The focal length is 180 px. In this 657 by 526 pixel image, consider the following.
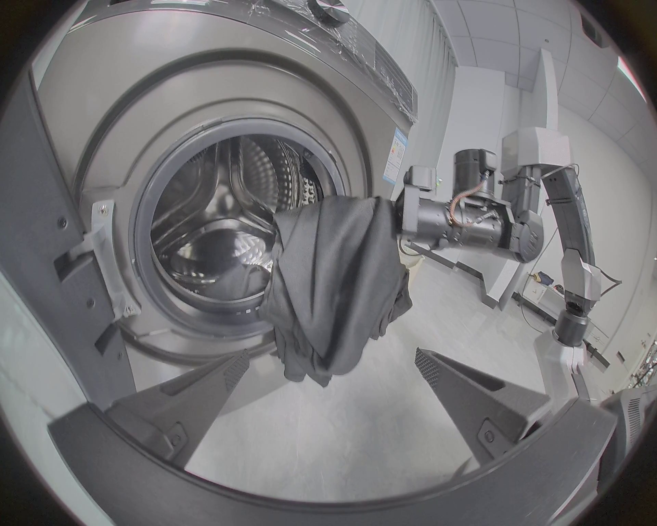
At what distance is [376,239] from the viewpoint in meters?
0.182

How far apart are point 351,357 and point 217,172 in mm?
469

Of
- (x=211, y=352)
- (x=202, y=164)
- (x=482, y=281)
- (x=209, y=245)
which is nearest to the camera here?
(x=211, y=352)

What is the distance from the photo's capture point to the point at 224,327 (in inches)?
9.92

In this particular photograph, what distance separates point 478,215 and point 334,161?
204 mm

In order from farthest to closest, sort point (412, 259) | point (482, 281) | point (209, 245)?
point (482, 281), point (412, 259), point (209, 245)

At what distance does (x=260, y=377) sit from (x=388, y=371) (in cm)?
48.1

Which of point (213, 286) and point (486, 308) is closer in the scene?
point (213, 286)

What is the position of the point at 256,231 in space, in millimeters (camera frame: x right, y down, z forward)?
(-223, -97, 522)

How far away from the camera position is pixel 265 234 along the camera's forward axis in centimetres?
55.3

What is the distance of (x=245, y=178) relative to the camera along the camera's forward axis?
42.2 centimetres

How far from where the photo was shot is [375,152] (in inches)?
11.14

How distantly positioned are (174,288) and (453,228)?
383mm

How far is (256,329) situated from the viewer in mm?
298

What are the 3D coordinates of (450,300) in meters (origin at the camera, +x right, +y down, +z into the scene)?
(1.010, 0.312, 1.288)

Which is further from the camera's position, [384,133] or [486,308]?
[486,308]

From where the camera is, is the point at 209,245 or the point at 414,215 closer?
the point at 414,215

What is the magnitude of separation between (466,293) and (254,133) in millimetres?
2039

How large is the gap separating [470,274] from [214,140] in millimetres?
3020

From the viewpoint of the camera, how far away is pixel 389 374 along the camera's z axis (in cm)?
59.1

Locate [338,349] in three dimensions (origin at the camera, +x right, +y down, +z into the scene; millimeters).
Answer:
(11, 97, 186)

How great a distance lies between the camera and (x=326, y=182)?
10.78 inches

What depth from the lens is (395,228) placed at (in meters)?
0.190
